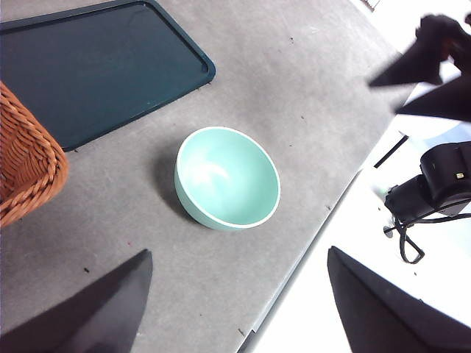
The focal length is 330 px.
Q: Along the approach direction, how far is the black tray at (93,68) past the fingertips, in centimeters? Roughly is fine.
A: The black tray at (93,68): 31 centimeters.
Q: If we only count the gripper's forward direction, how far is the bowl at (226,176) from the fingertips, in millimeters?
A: 283 millimeters.
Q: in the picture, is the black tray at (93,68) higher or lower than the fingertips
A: In the picture, the black tray at (93,68) appears higher than the fingertips.
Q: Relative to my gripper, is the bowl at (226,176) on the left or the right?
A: That's left.
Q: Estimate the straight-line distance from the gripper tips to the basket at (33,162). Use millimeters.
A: I estimate 228 millimeters.
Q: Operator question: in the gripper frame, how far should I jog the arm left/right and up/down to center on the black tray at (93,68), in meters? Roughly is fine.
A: Shift 0.17 meters to the left and 0.05 meters up.
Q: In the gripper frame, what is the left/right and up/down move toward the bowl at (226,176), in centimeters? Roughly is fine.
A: The alignment correction needed for the bowl at (226,176) in the gripper's frame is 2 centimeters to the left and 7 centimeters down.
